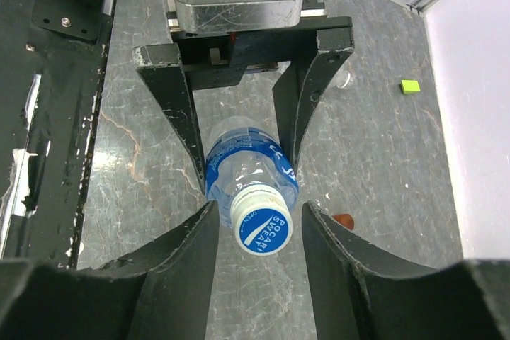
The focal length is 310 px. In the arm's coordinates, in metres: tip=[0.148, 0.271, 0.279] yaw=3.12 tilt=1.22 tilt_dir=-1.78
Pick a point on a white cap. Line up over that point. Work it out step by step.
White cap: at (261, 216)
Going straight down, the gripper lands at: (259, 205)
Gap right in the picture: about 0.000 m
Gap up in the picture: about -0.005 m
Picture right, in the arm's axes = (cos(yaw), sin(yaw)) = (cos(3.12), sin(3.12)) = (-1.000, 0.022)
Picture up, in the arm's axes = (-sin(yaw), cos(yaw)) = (-0.022, -1.000)
Move = gap right * picture right + gap up * picture up = 0.000 * (-1.000, 0.022) + (-0.005) * (-0.022, -1.000) = (0.000, 0.005) m
Goal = tip + move = (0.148, 0.271) + (0.000, 0.005) = (0.148, 0.276) m
Length of the move = sqrt(0.000^2 + 0.005^2) = 0.005 m
Lined up before moving (within 0.02 m)? 0.005 < 0.02, so yes
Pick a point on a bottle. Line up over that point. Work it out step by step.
Bottle: at (250, 175)
Going straight down, the gripper lands at: (259, 205)
Gap right in the picture: about 0.007 m, ignoring height (the point only appears left of the landing spot because of the viewpoint)
Gap up in the picture: about 0.023 m
Picture right, in the arm's axes = (cos(yaw), sin(yaw)) = (cos(3.12), sin(3.12)) = (-1.000, 0.022)
Picture up, in the arm's axes = (-sin(yaw), cos(yaw)) = (-0.022, -1.000)
Move = gap right * picture right + gap up * picture up = 0.007 * (-1.000, 0.022) + 0.023 * (-0.022, -1.000) = (-0.008, -0.023) m
Goal = tip + move = (0.148, 0.271) + (-0.008, -0.023) = (0.140, 0.248) m
Length of the move = sqrt((-0.008)^2 + (-0.023)^2) = 0.024 m
Lined up before moving (within 0.02 m)? 0.024 >= 0.02, so no
